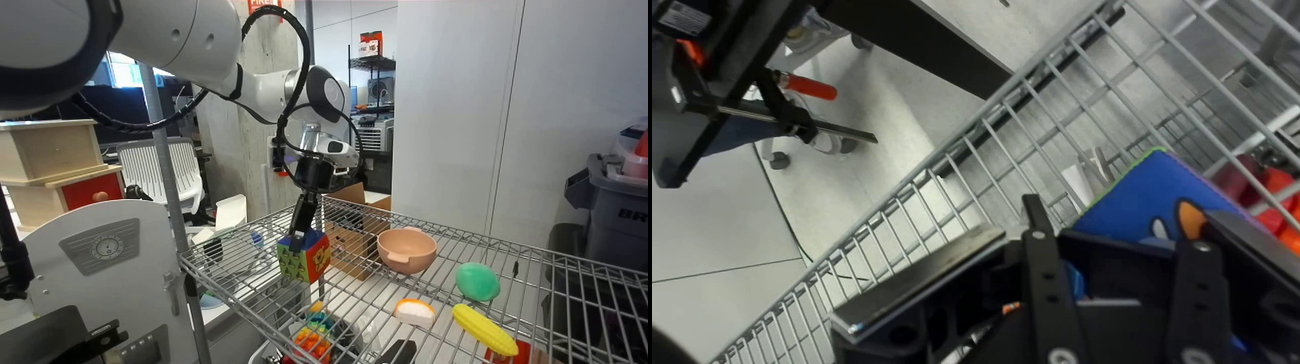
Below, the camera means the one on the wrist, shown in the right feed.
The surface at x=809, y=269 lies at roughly 35.5 cm from the camera.
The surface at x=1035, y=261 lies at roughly 10.8 cm from the camera.
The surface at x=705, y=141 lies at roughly 39.9 cm from the camera.
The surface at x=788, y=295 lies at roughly 38.0 cm from the camera.
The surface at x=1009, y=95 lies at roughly 27.2 cm from the camera.
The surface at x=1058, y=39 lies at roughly 24.9 cm from the camera.
